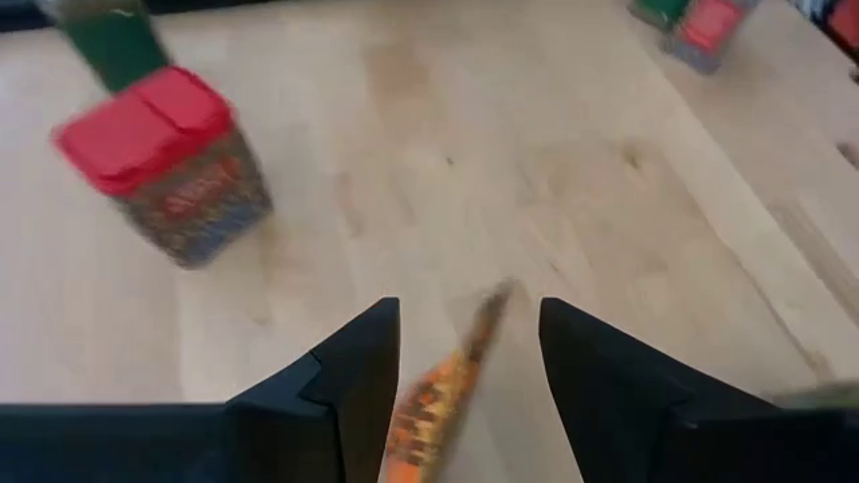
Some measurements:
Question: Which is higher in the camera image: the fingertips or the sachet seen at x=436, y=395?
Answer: the fingertips

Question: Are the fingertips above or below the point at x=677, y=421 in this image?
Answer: above

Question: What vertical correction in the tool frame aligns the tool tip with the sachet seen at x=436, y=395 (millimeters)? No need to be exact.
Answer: down 91 mm

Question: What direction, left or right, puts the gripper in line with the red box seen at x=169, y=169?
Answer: left

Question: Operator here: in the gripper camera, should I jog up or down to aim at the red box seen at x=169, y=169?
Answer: up

